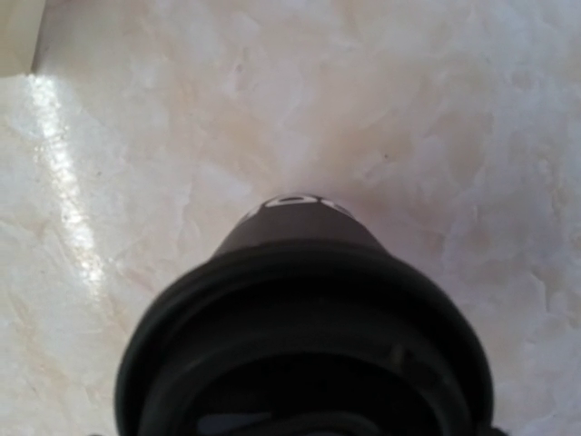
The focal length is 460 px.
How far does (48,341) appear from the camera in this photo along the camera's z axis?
8.73 inches

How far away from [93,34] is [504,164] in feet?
0.609

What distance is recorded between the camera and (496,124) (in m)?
0.188

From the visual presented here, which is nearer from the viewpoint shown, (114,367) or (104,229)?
(104,229)

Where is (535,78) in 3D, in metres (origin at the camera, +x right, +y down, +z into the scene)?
(0.108, -0.060, 0.181)

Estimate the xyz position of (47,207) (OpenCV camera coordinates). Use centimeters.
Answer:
(-11.1, -0.5, 20.1)

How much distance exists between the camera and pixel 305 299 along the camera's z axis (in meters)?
0.085

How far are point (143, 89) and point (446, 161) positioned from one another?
13.2 centimetres

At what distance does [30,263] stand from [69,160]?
0.058m

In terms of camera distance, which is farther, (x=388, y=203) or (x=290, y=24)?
(x=388, y=203)

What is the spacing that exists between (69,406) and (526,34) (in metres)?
0.295

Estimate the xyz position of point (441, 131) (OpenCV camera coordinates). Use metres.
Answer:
(0.066, -0.037, 0.189)

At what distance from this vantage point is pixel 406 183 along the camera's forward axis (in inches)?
7.71

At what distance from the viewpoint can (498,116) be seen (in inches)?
7.35

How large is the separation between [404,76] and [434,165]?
0.040 meters

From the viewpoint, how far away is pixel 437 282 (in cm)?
20.9

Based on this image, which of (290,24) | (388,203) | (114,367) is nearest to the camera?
(290,24)

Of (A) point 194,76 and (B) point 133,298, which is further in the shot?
(B) point 133,298

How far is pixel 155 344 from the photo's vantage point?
0.088 m

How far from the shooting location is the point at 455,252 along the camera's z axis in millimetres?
205

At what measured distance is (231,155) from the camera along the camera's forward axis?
193 mm

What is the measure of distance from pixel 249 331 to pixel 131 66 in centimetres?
14.5

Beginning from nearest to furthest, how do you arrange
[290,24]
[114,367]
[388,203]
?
[290,24] → [388,203] → [114,367]
